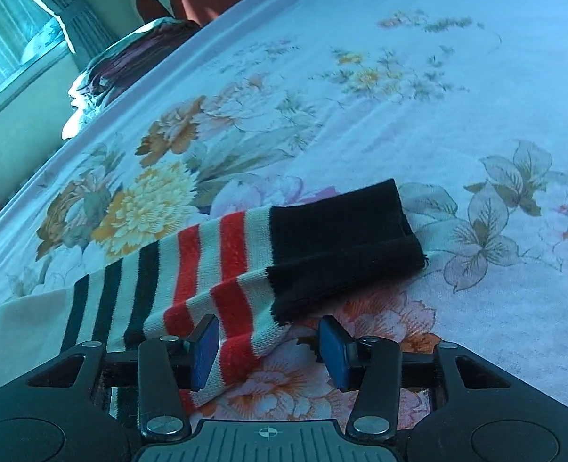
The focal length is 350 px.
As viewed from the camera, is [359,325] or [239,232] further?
[239,232]

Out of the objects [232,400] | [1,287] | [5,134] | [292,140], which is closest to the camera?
[232,400]

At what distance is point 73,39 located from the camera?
1.368m

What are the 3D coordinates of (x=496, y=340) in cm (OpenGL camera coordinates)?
(9.4, -4.8, -12.9)

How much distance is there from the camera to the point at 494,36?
0.915 ft

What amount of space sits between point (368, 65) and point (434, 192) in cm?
17.7

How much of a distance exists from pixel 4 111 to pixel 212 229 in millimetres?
1877

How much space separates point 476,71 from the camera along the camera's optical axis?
0.817 feet

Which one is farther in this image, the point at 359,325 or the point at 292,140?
the point at 292,140

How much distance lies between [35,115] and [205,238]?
185.5 cm

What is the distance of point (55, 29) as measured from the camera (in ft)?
4.686

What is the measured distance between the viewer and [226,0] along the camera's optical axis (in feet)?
3.616

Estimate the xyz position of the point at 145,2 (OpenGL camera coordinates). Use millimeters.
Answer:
(-696, 1186, -1428)

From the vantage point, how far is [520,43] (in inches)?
10.23

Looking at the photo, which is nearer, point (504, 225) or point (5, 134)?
point (504, 225)

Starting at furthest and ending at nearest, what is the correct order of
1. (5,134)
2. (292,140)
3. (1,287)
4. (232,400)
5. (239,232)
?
(5,134) > (1,287) > (292,140) > (239,232) > (232,400)

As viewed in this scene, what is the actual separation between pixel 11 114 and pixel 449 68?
6.408 ft

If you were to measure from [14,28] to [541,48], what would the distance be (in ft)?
7.138

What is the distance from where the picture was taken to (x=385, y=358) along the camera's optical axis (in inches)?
3.22

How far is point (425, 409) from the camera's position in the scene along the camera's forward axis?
4.86 inches

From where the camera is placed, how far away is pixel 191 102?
0.385 m

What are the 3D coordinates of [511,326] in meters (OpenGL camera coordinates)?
(0.103, -0.042, -0.130)

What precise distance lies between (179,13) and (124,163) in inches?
53.81
